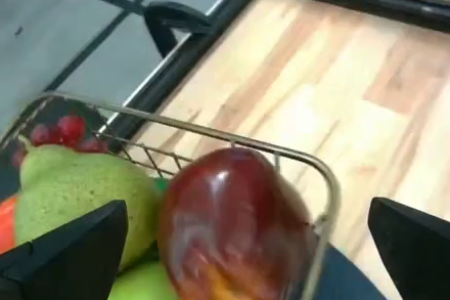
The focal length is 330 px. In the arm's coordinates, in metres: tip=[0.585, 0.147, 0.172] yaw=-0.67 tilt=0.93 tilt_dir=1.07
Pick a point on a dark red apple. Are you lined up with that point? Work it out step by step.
Dark red apple: at (230, 224)
Going straight down, the gripper lands at: (257, 240)
Offset right in the image ≈ -0.011 m
Offset up in the image ≈ 0.007 m
Image right, in the arm's axes = (cos(yaw), sin(yaw)) = (cos(-0.67), sin(-0.67)) = (0.784, -0.621)
Image up, in the arm's axes = (-sin(yaw), cos(yaw)) = (0.621, 0.784)
Move = offset right · image right + offset up · image up = -0.011 · (0.784, -0.621) + 0.007 · (0.621, 0.784) = (-0.004, 0.012) m
Goal = tip + move = (0.585, 0.147) + (-0.004, 0.012) = (0.581, 0.159) m
Length of the move = √((-0.004)² + 0.012²) = 0.013 m
Lined up (within 0.02 m)? 0.013 < 0.02, so yes
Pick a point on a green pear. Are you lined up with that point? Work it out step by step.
Green pear: at (82, 190)
Going straight down, the gripper lands at: (257, 240)
Offset right in the image ≈ -0.084 m
Offset up in the image ≈ 0.030 m
Image right, in the arm's axes = (cos(yaw), sin(yaw)) = (cos(-0.67), sin(-0.67)) = (0.784, -0.621)
Image up, in the arm's axes = (-sin(yaw), cos(yaw)) = (0.621, 0.784)
Move = offset right · image right + offset up · image up = -0.084 · (0.784, -0.621) + 0.030 · (0.621, 0.784) = (-0.047, 0.076) m
Goal = tip + move = (0.585, 0.147) + (-0.047, 0.076) = (0.538, 0.223) m
Length of the move = √((-0.047)² + 0.076²) = 0.089 m
Lined up (within 0.02 m)? 0.089 ≥ 0.02, so no
